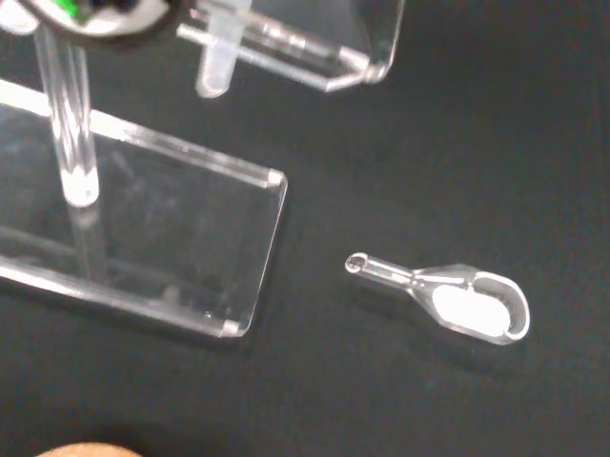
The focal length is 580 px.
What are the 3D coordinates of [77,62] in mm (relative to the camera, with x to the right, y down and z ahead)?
(-82, -60, 211)

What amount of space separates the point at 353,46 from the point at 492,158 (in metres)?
0.268

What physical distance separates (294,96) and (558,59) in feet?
0.716

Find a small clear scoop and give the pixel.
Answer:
(456, 295)

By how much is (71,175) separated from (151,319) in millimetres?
77

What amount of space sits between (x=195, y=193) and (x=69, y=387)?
0.114 metres

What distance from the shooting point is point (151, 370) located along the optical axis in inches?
10.72

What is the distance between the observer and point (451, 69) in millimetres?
410

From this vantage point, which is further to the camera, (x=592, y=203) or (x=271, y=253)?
(x=592, y=203)

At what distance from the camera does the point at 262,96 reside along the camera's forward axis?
35.7 cm

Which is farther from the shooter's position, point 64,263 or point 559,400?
point 559,400

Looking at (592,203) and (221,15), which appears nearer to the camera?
(221,15)

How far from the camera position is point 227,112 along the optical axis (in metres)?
0.345

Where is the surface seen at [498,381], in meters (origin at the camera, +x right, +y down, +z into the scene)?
(0.103, 0.083, 0.318)

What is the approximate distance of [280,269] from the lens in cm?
31.1

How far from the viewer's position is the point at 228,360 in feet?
0.931

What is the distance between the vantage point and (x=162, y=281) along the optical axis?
290 mm

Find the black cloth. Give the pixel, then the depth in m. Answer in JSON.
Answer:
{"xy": [458, 133], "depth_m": 0.387}

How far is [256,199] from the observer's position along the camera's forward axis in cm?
32.4
